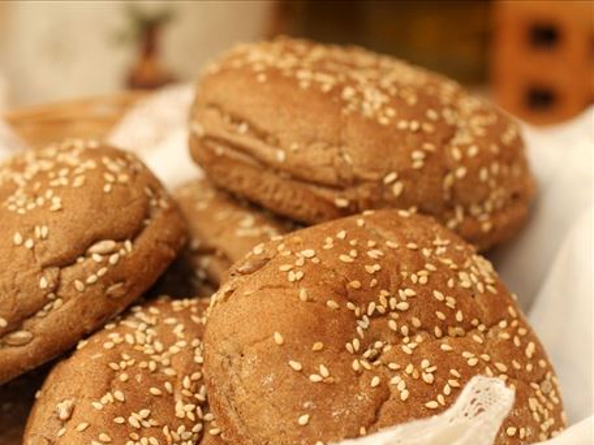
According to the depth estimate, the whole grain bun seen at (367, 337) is 400 mm from the camera.
